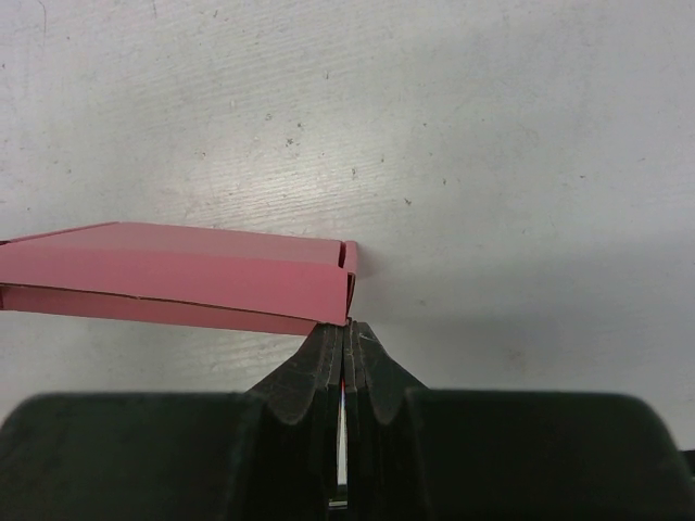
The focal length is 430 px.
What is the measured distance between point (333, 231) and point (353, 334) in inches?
4.32

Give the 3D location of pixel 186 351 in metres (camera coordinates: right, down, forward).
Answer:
(-0.090, 0.052, 0.241)

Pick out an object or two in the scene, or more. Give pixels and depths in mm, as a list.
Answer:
- paper box [175, 277]: 144 mm

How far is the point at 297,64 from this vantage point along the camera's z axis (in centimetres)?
22.5

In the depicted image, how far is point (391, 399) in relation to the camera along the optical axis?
7.7 cm

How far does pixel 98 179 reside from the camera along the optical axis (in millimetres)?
243

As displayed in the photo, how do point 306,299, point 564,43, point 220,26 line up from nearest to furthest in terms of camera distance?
point 306,299 → point 564,43 → point 220,26

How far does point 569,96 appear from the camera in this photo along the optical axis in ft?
0.683

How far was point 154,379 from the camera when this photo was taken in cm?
24.4

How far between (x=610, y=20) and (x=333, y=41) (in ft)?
0.445

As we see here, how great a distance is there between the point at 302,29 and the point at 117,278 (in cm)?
16.1

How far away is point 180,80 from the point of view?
9.22 inches

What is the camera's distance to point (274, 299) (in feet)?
0.463

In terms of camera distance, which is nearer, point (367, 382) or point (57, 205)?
point (367, 382)

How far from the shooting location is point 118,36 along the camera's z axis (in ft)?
0.780

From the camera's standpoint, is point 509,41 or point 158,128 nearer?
point 509,41

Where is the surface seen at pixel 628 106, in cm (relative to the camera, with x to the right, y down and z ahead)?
(13.7, -7.4, 20.5)

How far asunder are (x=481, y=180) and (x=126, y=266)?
6.51 inches
